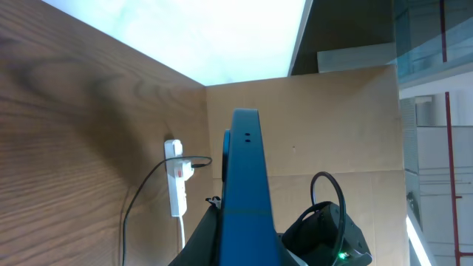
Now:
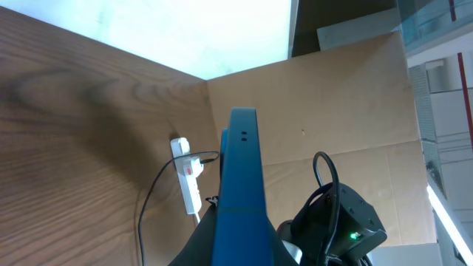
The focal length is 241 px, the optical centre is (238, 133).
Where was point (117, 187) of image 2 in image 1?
[108, 181]
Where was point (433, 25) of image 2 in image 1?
[426, 63]
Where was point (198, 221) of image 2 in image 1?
[183, 223]
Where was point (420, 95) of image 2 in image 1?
[408, 127]
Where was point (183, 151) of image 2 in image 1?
[176, 153]
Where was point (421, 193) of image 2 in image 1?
[400, 222]
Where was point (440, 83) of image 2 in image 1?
[426, 118]
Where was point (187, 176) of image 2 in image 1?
[176, 178]
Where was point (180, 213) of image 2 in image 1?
[165, 214]
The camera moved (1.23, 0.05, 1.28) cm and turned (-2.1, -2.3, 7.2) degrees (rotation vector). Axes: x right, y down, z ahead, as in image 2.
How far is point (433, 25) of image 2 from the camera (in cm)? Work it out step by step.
Same point in image 1: (426, 63)
Lens distortion: small
Without the rotation = (426, 63) rotated by (2.1, 2.3, -7.2) degrees = (433, 26)
Shift in y = 26 - 25 = 1 px, too small to triangulate
Estimated depth ≈ 253.6 cm
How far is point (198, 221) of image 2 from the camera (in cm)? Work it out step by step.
Same point in image 1: (183, 223)
Lens distortion: small
Without the rotation = (183, 223) rotated by (2.1, 2.3, -7.2) degrees = (205, 218)
Shift in x = 205 - 198 = 7 px, too small to triangulate
Estimated depth ≈ 67.8 cm
